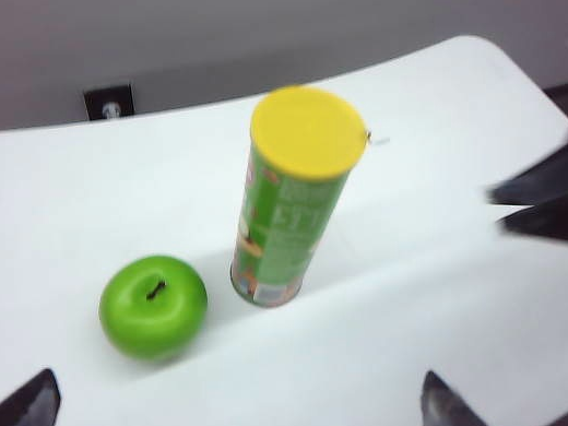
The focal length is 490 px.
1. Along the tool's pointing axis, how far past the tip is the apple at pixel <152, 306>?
Looks like 8.3 in.
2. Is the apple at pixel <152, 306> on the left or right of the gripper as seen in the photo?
Left!
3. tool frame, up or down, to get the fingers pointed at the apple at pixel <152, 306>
Shift down.
